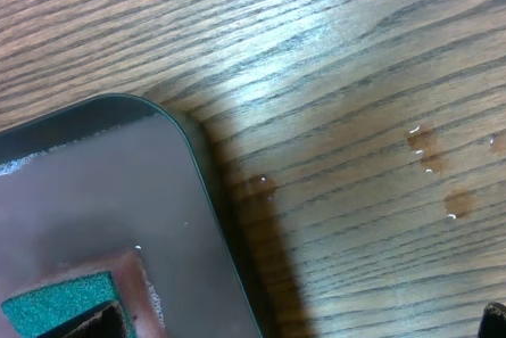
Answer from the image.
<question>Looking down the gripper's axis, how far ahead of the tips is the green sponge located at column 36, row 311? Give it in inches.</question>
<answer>2.2 inches.</answer>
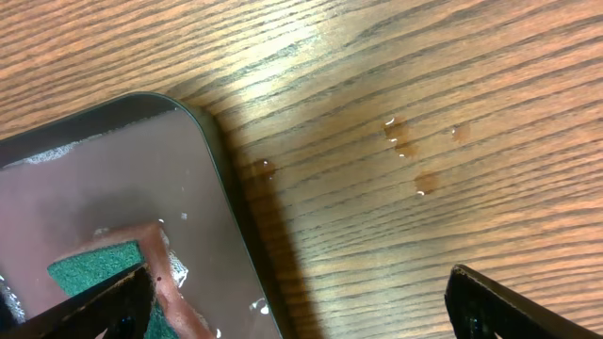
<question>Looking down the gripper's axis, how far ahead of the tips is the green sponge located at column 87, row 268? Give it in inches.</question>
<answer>2.5 inches.</answer>
